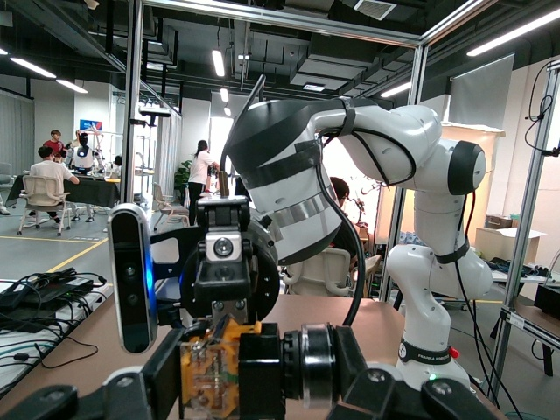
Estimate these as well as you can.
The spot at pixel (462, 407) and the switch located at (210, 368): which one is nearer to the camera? the spot at pixel (462, 407)
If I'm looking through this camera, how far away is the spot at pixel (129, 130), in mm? 1318 mm
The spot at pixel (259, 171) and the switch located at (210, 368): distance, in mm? 277 mm
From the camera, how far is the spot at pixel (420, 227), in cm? 74.5 cm
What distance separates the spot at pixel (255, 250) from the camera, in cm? 23.2 cm
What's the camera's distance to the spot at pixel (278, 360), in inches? 5.4 in
